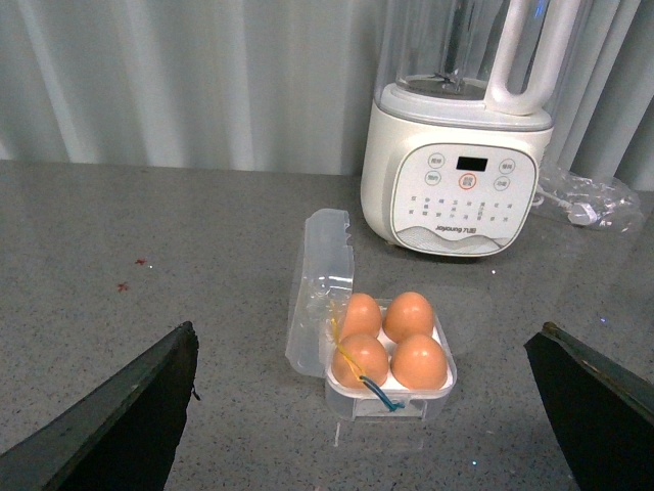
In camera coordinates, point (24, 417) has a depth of 0.289 m.
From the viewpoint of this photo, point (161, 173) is 0.689 m away.
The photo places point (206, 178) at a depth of 0.678 m.
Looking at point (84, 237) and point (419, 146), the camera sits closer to point (419, 146).
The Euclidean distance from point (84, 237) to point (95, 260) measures 0.059 m.
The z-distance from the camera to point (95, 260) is 0.461 m.
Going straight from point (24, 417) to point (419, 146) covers 0.398 m.
